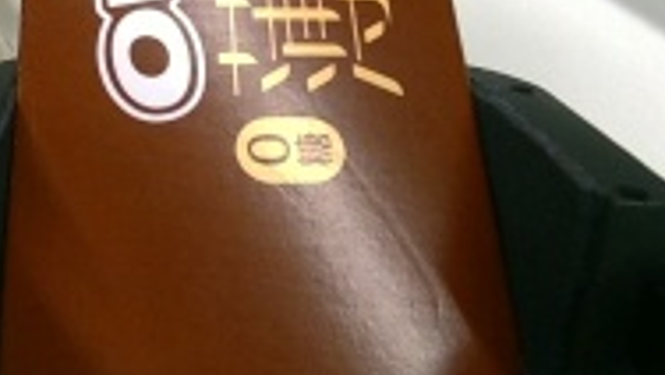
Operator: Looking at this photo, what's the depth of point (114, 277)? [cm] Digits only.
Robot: 8.1
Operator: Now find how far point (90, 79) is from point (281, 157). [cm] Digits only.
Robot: 2.4
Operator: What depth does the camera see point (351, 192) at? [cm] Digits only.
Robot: 8.9
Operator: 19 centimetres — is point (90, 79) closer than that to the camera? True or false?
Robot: True.
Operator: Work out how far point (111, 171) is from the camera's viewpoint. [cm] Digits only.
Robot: 8.4
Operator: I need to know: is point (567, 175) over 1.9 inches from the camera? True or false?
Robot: True.
